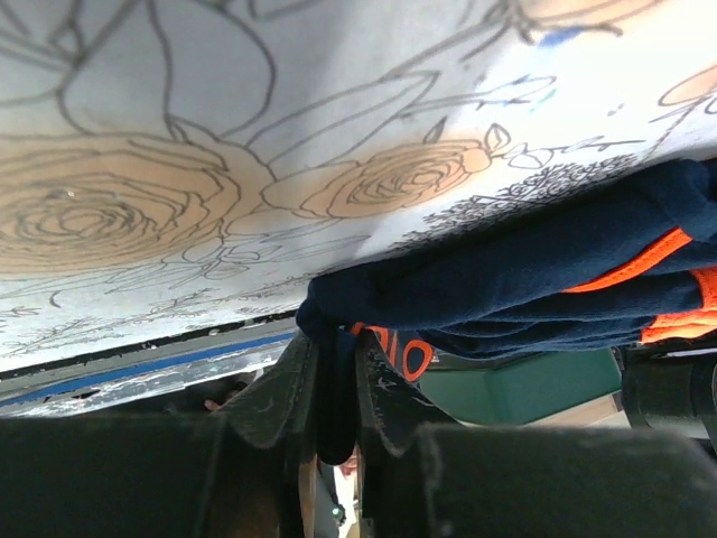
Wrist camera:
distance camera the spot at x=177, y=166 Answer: About 5 centimeters
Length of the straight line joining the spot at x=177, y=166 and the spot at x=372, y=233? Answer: About 5 centimeters
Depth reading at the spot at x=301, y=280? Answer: About 12 centimeters
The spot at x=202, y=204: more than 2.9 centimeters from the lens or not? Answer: Yes
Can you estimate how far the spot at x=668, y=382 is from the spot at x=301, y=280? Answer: About 32 centimeters
